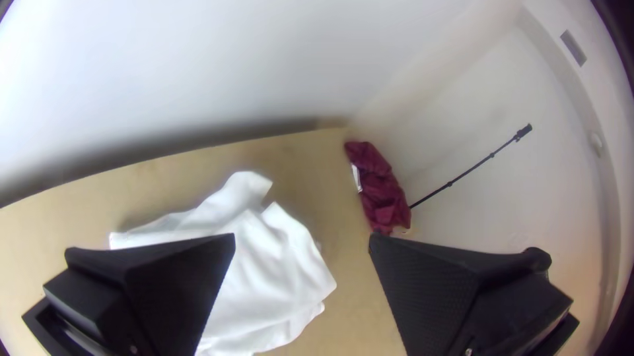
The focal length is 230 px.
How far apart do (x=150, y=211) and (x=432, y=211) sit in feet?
5.173

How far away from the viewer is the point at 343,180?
0.567 metres

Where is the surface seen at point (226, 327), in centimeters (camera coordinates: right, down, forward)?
(-8.3, 16.3, 20.9)

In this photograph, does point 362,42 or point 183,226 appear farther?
point 362,42

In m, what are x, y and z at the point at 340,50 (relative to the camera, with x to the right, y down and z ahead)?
(0.101, -0.339, 0.509)

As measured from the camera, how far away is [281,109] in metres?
0.628

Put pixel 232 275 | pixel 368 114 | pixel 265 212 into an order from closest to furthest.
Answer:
pixel 232 275, pixel 265 212, pixel 368 114

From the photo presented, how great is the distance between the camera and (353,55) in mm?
552

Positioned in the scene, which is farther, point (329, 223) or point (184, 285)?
point (329, 223)

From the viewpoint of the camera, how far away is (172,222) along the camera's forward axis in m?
0.295

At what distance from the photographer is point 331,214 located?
19.14 inches

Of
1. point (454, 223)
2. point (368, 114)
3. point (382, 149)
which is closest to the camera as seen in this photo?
point (368, 114)

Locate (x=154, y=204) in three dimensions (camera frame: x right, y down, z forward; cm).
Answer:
(-22.1, 3.3, 29.3)

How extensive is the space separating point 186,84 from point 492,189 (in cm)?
157.2

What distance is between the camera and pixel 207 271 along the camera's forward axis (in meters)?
0.079

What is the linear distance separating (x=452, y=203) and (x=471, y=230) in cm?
23.4

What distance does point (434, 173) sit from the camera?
159.3 cm

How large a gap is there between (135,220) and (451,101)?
1.904 meters

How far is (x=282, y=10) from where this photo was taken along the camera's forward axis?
1.047 feet

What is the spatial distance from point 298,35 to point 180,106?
11.03 inches

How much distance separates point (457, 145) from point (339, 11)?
4.978 ft

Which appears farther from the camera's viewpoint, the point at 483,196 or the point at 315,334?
the point at 483,196

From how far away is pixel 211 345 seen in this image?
22.1 centimetres
